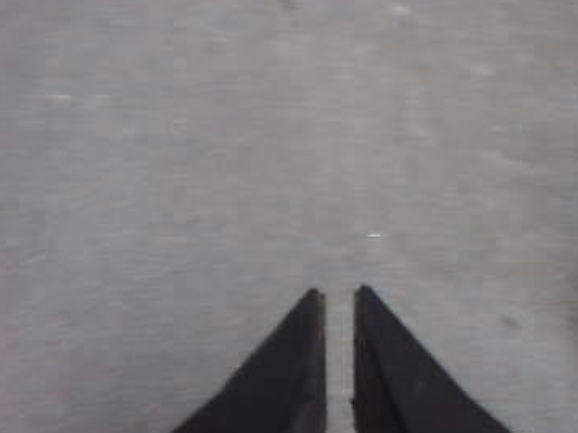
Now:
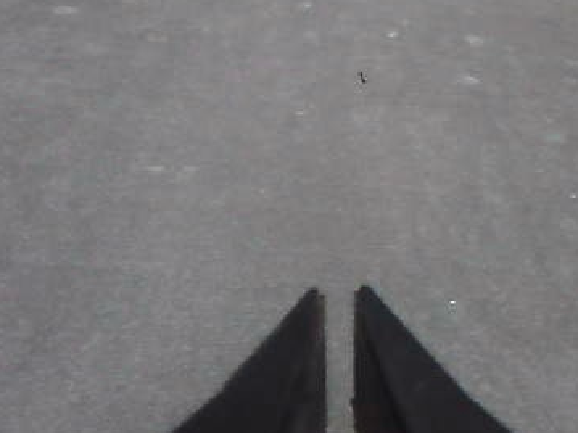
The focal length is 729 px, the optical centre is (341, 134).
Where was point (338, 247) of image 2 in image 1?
[259, 180]
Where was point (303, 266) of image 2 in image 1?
[221, 199]
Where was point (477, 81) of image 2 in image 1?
[406, 11]
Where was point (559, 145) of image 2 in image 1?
[486, 78]
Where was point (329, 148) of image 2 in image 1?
[251, 78]
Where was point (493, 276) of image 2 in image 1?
[417, 209]
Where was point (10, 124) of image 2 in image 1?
out of view
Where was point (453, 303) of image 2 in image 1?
[375, 236]
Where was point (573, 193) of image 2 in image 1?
[499, 126]
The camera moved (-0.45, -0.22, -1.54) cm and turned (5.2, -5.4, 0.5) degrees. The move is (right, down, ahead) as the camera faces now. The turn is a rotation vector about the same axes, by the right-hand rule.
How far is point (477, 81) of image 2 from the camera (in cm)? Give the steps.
Match in image 1: (406, 11)
Lens distortion: small
Corrected for the turn = (406, 11) rotated by (-5.2, 5.4, -0.5) degrees = (474, 76)
Shift in y = 76 - 81 = -5 px, too small to triangulate
Depth: about 50.0 cm
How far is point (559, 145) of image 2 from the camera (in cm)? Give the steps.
Match in image 1: (486, 78)
Lens distortion: small
Corrected for the turn = (486, 78) rotated by (-5.2, 5.4, -0.5) degrees = (558, 142)
Shift in y = 142 - 145 = -3 px, too small to triangulate
Depth: about 43.8 cm
